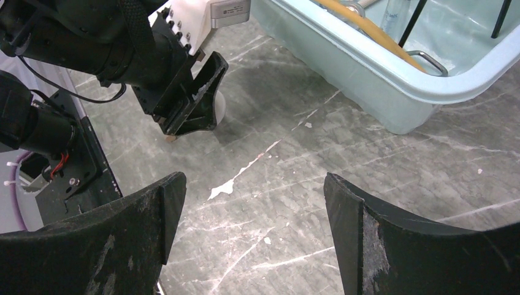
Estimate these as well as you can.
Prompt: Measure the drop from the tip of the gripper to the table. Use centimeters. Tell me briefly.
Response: The tips are 16.1 cm up.

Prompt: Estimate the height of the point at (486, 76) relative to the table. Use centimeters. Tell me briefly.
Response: Its height is 14.6 cm.

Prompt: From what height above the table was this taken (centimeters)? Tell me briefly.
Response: The camera is at 30.1 cm.

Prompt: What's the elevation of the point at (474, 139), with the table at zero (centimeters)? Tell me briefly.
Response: It's 0.0 cm up.

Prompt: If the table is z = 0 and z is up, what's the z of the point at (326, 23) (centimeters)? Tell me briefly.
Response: Its height is 14.5 cm.

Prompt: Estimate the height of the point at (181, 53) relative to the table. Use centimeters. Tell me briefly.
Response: Its height is 12.7 cm.

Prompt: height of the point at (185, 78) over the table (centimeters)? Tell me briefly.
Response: It's 10.7 cm up.

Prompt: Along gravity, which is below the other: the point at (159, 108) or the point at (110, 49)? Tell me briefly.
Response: It's the point at (159, 108).

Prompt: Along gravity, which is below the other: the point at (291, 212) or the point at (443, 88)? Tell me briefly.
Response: The point at (291, 212) is lower.

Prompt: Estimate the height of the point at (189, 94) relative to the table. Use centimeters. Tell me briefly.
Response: It's 9.4 cm up.

